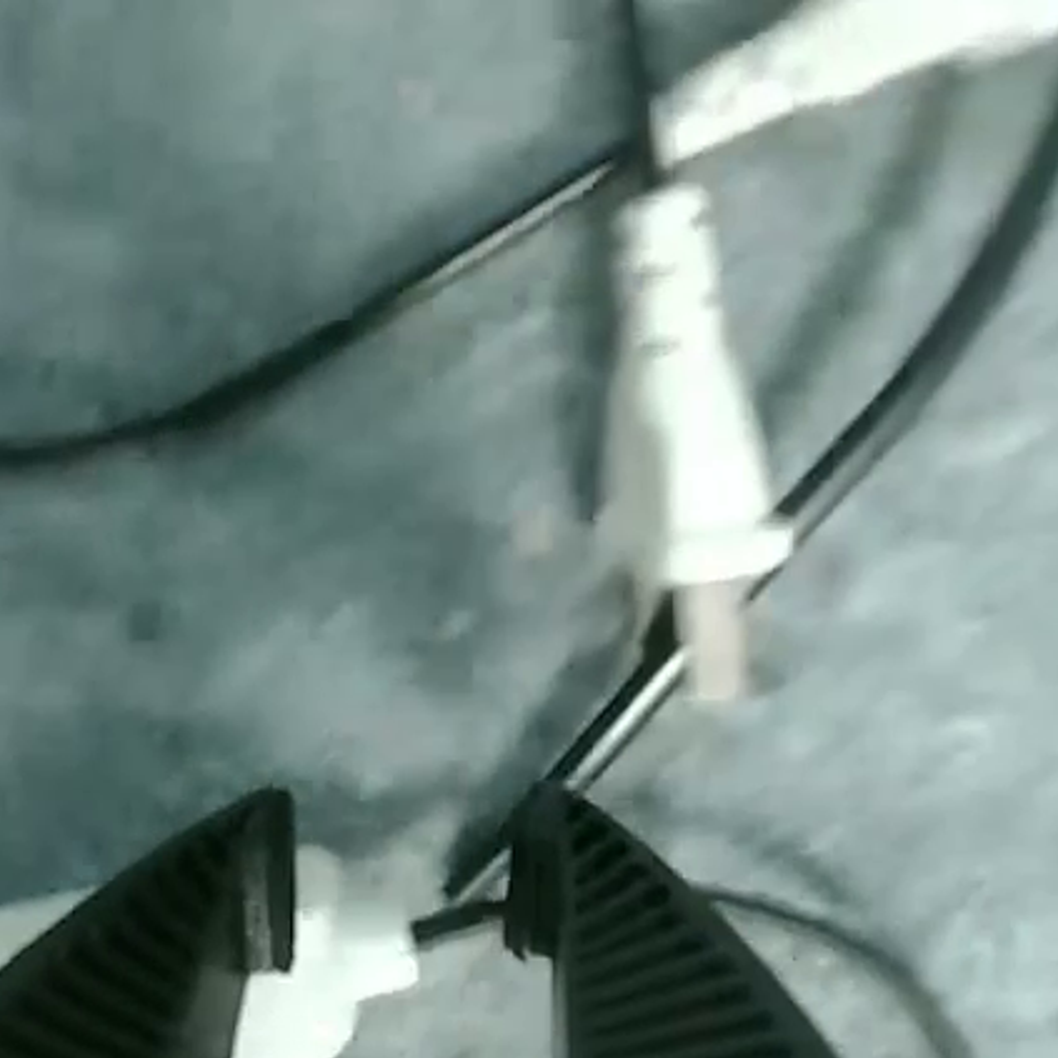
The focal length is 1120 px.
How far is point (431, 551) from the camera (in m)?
0.137
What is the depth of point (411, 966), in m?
0.145
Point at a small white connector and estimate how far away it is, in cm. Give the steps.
Pixel: (694, 501)
Edge pixels: (622, 214), (743, 689)
Apparent size = sqrt((743 - 622)^2 + (689 - 214)^2) = 490 px
True size ≈ 5.5 cm
Depth = focal length * true size / apparent size = 1120 * 5.5 / 490 = 12.6 cm
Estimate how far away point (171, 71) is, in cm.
12.7
